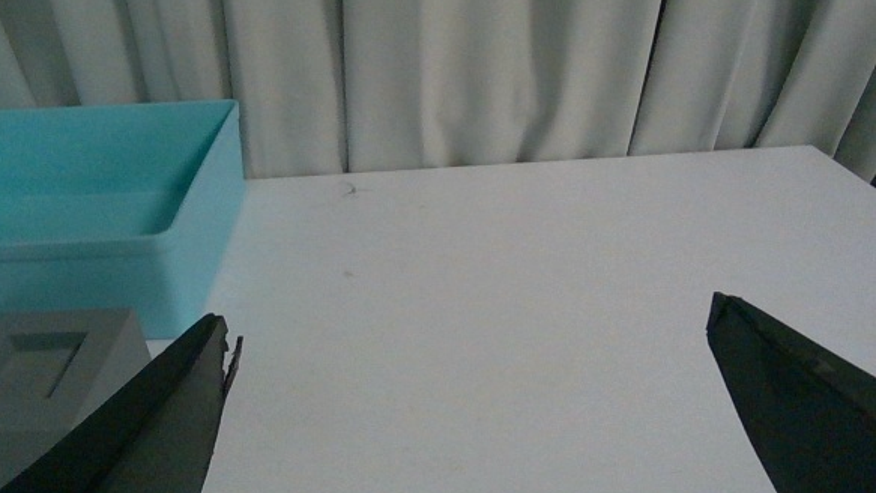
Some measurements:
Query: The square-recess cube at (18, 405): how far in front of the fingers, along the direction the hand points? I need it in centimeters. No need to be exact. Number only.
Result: 14
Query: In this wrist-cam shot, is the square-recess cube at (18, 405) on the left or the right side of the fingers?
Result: left
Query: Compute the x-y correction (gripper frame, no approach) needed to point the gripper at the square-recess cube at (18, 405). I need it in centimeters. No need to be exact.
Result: left 21, then down 19
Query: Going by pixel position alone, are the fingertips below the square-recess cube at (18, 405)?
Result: no
